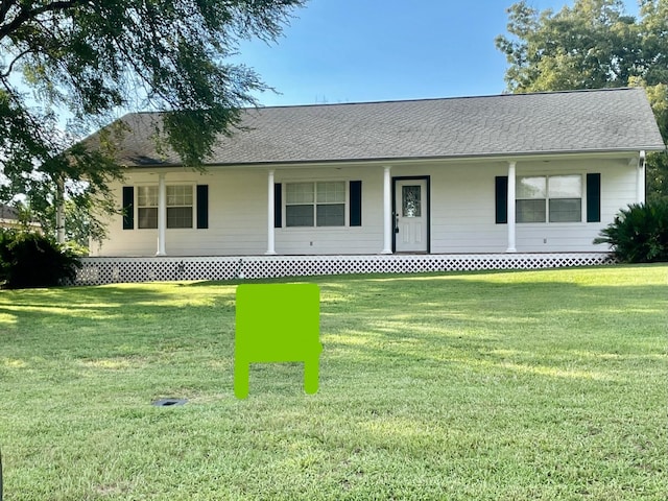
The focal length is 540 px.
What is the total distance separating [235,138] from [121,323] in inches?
380

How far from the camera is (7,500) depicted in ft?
7.52

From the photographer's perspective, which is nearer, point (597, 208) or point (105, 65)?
point (105, 65)

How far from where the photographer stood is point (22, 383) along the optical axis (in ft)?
14.2

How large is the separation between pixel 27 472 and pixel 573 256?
42.2 feet

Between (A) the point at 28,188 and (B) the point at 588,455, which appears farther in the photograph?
(A) the point at 28,188

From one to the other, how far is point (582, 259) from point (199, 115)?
9.52 meters

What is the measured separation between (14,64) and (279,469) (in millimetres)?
13547

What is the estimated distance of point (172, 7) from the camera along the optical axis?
425 inches

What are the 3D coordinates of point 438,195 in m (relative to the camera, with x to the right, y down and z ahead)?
(2.90, -1.51, 15.00)

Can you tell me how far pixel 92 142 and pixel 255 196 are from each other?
489 centimetres

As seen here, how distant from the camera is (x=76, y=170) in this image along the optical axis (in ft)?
36.8

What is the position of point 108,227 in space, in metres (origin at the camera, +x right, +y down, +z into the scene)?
(-6.70, -0.70, 16.08)

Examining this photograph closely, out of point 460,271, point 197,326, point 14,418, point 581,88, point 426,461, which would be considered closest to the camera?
point 426,461

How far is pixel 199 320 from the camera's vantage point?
749 cm

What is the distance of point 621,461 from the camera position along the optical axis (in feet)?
8.21

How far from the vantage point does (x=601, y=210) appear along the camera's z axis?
14.1 m

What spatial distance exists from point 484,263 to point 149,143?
406 inches

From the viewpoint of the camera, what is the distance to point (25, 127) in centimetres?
1112

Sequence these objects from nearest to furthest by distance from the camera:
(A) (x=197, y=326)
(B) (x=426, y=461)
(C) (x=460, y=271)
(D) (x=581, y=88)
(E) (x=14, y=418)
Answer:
(B) (x=426, y=461) < (E) (x=14, y=418) < (A) (x=197, y=326) < (C) (x=460, y=271) < (D) (x=581, y=88)

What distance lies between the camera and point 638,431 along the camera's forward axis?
2.84 meters

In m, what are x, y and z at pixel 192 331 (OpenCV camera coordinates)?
(-1.72, 0.99, 6.61)
